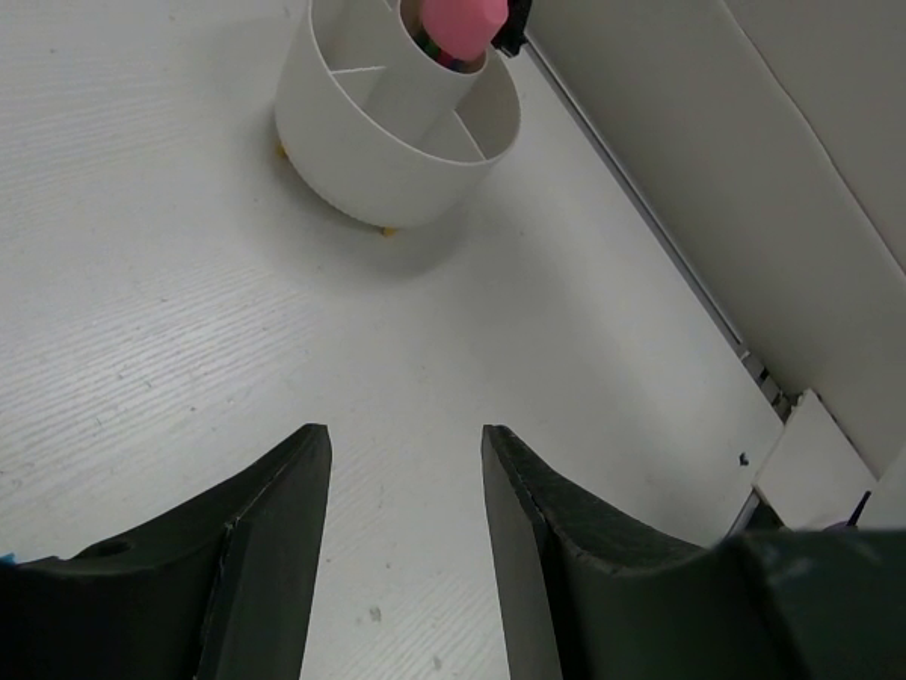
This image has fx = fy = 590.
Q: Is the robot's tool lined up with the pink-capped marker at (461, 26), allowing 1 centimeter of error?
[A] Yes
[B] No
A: B
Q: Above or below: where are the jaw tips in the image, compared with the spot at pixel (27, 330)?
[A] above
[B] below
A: B
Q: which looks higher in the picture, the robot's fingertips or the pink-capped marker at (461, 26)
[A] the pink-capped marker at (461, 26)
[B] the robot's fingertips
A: A
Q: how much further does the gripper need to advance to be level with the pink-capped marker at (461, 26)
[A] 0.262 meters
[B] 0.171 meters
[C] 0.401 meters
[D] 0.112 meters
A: A
